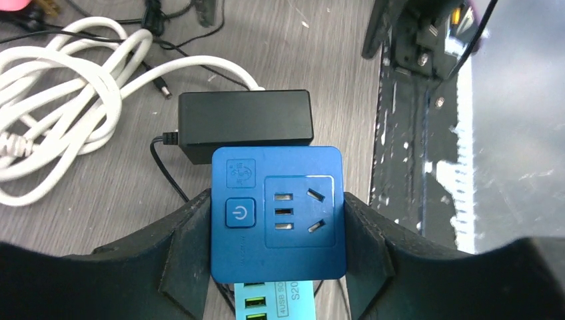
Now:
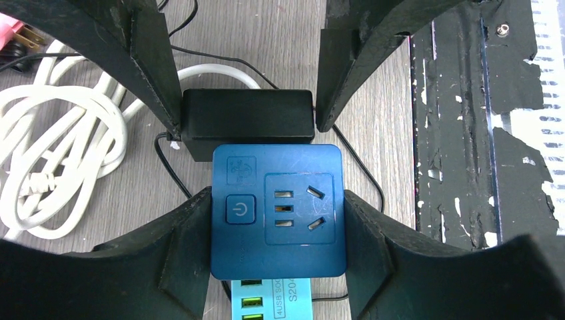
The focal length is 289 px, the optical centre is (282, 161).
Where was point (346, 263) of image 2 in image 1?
on the gripper
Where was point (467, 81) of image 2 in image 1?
[413, 133]
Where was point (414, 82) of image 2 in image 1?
[377, 126]
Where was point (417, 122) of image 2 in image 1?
[376, 157]
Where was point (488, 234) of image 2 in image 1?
hidden
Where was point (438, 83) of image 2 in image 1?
[394, 130]
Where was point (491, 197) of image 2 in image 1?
[418, 223]
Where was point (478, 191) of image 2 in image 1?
[410, 217]
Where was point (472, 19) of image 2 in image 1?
[421, 90]
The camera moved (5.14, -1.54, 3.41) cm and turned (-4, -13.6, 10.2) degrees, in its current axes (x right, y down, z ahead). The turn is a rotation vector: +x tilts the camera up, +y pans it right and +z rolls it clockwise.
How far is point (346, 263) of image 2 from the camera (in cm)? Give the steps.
In image 1: it moves with the camera, so can't triangulate
Estimated depth ≈ 12.2 cm
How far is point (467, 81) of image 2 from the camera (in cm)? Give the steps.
In image 1: (413, 133)
Lens distortion: small
With the camera's turn undone = (413, 133) rotated by (4, 13.6, -10.2) degrees = (499, 73)
Parallax in x = 499 - 467 = 32 px
Pixels from centre = 499 - 282 = 217 px
Depth = (focal length * move right - pixels from centre * move ahead) / parallax = (289 * 5.14 - 217 * 3.41) / 32 = (1485.46 - 739.97) / 32 = 745.49 / 32 = 23.3 cm
